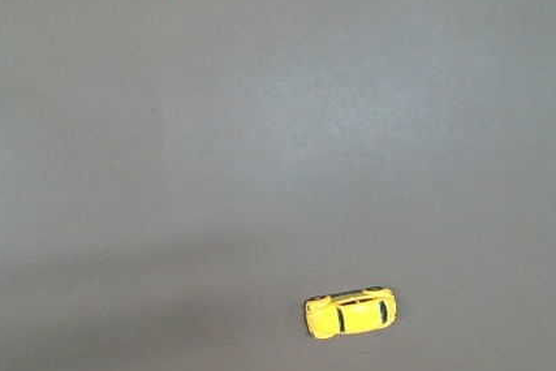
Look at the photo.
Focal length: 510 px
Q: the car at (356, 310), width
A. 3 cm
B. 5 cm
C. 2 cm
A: B. 5 cm
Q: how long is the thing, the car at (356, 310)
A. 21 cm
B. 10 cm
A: B. 10 cm
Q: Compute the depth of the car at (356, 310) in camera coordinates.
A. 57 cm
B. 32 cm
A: A. 57 cm
